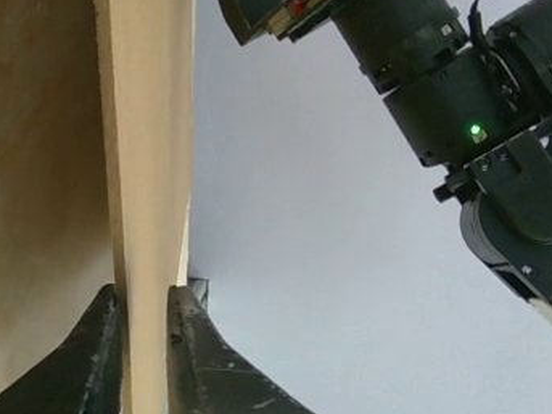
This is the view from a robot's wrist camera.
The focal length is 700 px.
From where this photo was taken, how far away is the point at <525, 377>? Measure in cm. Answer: 68.9cm
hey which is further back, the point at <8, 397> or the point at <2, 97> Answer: the point at <2, 97>
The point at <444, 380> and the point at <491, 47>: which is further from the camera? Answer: the point at <444, 380>
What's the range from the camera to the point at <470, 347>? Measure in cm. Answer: 68.1cm
